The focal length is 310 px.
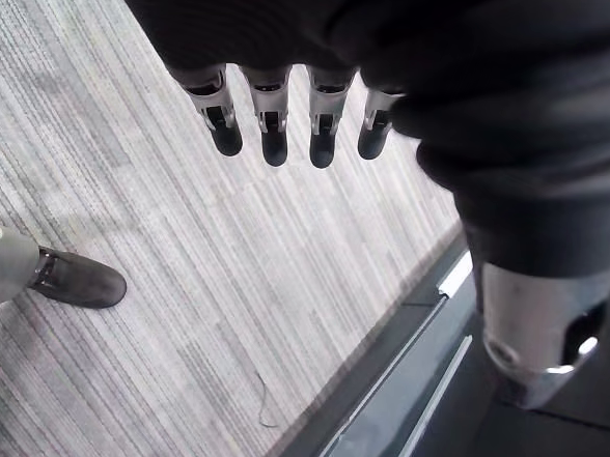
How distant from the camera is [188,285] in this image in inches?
21.34

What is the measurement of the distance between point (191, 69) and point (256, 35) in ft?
0.095

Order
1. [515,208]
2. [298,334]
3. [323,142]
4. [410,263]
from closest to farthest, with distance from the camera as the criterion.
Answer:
[515,208], [323,142], [298,334], [410,263]

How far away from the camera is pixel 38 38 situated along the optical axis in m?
0.481

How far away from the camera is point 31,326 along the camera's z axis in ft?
1.405

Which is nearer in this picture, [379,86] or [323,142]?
[379,86]

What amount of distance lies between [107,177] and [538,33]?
1.888ft

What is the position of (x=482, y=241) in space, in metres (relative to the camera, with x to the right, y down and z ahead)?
(0.041, 0.003, 0.071)

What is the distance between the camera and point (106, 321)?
47.3 cm

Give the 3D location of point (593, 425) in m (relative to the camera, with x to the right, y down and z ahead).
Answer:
(0.563, 0.384, 0.592)

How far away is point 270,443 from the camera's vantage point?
1.848 feet

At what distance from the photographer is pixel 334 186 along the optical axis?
0.752 meters

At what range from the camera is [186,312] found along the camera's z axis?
20.93 inches

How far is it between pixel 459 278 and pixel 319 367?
0.388 metres

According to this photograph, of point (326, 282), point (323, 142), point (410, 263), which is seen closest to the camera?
point (323, 142)

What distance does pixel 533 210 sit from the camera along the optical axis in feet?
0.197

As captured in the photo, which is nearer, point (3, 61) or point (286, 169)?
point (3, 61)

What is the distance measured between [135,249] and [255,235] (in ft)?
0.684

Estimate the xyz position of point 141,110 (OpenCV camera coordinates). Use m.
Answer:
(-0.274, -0.199, 0.545)

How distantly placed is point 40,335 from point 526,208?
56.5 centimetres

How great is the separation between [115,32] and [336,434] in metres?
0.760

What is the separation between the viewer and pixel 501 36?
4.7 cm

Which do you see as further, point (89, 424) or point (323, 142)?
point (89, 424)
